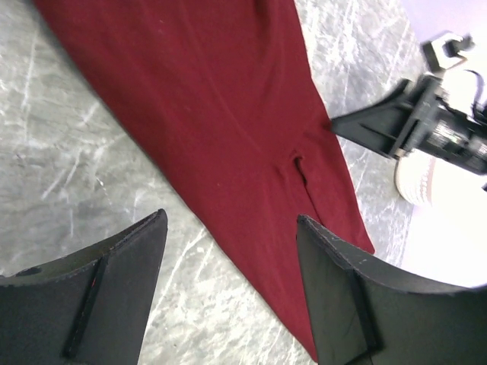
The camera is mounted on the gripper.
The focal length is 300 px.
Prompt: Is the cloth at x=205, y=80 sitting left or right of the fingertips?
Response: left

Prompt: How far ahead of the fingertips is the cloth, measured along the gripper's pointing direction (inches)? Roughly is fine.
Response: approx. 6 in

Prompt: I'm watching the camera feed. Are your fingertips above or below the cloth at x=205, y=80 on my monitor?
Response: below

